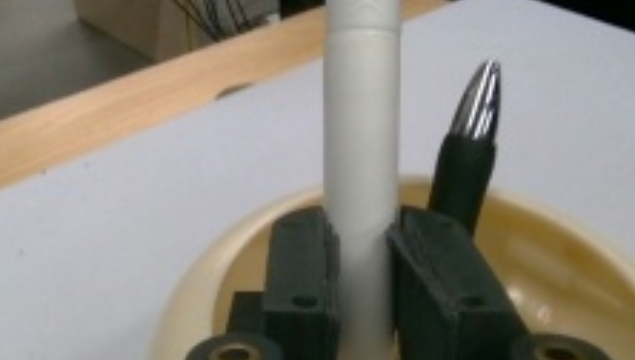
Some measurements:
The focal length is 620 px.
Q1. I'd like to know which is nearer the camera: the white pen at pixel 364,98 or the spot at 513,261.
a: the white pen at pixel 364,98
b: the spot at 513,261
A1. a

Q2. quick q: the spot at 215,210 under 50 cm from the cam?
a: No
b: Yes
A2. b

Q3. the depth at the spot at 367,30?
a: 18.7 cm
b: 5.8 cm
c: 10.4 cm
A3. c

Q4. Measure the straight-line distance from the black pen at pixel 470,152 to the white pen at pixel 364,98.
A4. 1.9 cm

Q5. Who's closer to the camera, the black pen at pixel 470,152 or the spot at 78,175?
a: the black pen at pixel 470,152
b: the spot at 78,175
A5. a

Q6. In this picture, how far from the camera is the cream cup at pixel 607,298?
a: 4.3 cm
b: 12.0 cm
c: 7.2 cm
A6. b

